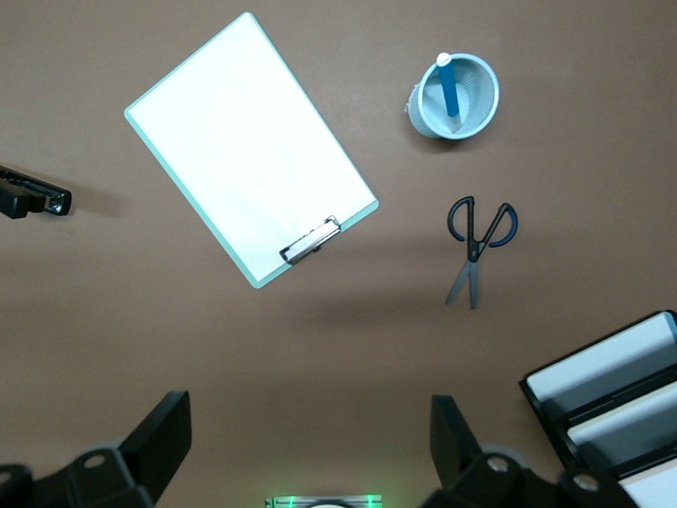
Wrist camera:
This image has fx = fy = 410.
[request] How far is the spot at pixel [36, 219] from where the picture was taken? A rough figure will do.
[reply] 599 millimeters
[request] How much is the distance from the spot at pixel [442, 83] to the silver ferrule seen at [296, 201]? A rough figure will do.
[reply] Silver ferrule not visible
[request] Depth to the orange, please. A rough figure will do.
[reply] Orange not visible
